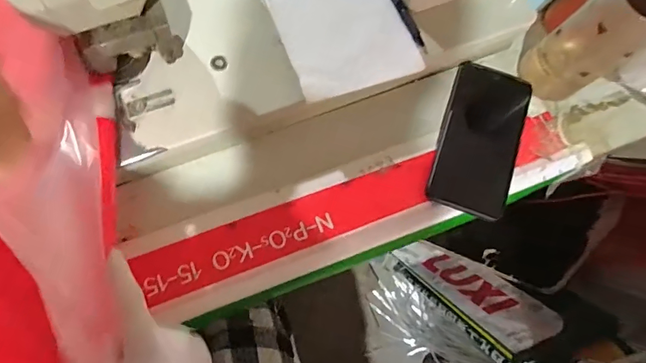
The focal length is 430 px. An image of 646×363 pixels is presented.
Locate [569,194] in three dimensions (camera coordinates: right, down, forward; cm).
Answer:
(49.5, 2.4, 98.0)

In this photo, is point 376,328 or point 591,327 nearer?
point 591,327

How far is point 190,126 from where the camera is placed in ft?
1.318

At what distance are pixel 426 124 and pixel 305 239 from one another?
0.184 m

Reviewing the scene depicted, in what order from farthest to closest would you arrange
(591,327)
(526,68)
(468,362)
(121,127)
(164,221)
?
(468,362) → (591,327) → (526,68) → (164,221) → (121,127)

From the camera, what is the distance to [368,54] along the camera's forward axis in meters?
0.441

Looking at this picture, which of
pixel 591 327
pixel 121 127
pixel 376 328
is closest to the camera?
pixel 121 127

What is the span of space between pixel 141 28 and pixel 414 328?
99.6cm

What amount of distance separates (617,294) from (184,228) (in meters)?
0.915

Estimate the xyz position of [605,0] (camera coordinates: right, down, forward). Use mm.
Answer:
(246, -163, 424)

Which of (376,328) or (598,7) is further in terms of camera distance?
(376,328)

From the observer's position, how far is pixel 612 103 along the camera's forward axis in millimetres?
540

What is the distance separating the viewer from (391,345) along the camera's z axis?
3.612 ft

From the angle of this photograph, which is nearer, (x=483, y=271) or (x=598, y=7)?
(x=598, y=7)

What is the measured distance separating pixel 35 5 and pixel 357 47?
0.961 feet

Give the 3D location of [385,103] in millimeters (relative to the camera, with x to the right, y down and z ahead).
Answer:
(65, -87, 486)

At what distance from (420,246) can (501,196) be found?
0.667 m

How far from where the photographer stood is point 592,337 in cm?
83.5

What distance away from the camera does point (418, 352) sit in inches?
43.71

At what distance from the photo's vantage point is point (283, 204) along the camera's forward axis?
442mm

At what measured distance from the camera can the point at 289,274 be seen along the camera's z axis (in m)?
0.430

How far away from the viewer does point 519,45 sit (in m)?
0.542

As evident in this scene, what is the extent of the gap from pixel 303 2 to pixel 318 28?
0.111 ft
